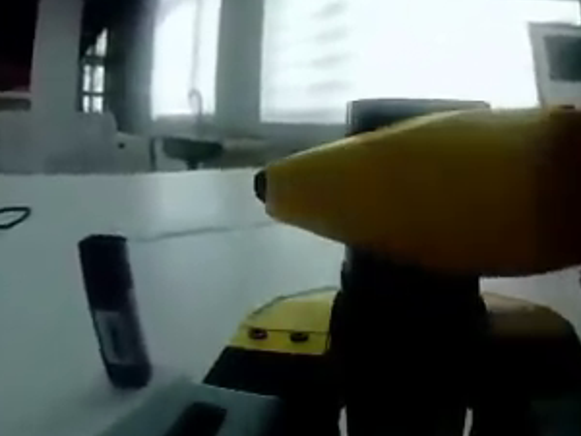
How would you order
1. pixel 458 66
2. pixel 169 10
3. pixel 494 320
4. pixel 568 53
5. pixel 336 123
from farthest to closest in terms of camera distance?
pixel 169 10
pixel 336 123
pixel 458 66
pixel 568 53
pixel 494 320

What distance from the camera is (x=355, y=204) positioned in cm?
6.3

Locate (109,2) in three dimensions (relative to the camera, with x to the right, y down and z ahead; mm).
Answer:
(-2467, -2481, 4393)

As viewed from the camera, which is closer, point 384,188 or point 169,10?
point 384,188

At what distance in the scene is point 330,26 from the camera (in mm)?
1833

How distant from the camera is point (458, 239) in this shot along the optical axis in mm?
57

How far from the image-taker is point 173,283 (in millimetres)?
418

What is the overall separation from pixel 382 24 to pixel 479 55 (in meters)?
0.502

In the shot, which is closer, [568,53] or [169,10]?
[568,53]

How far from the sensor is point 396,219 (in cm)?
6.0

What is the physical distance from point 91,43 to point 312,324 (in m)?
5.606

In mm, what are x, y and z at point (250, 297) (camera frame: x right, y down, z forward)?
(-40, 76, 390)

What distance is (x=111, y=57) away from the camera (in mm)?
4790

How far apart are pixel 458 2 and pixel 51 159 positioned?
61.34 inches

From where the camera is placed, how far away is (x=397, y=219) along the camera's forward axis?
0.197ft

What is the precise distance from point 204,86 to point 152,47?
4.843ft

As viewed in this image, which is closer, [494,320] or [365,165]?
[365,165]

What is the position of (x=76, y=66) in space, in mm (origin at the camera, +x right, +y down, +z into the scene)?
(-2675, -1577, 4268)

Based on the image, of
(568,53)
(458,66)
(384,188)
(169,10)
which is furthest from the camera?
(169,10)

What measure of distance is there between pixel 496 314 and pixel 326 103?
1.930 metres

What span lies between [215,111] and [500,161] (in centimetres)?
297.0

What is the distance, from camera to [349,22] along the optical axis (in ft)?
5.650

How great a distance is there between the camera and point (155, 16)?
387.2 cm
